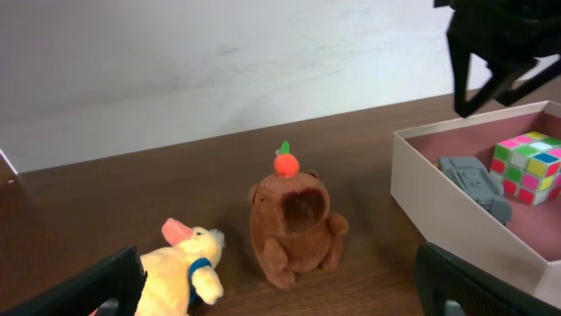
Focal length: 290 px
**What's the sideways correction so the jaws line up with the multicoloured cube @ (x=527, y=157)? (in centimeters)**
26.7 centimeters to the right.

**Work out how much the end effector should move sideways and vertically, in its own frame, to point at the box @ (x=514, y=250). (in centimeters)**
15.9 centimeters to the right, 6.8 centimeters down.

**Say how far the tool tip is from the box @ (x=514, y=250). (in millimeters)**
188 millimeters.

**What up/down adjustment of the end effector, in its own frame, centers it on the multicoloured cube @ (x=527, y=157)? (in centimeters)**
6.1 centimeters down.

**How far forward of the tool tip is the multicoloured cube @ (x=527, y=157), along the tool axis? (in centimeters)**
20.5 centimeters.

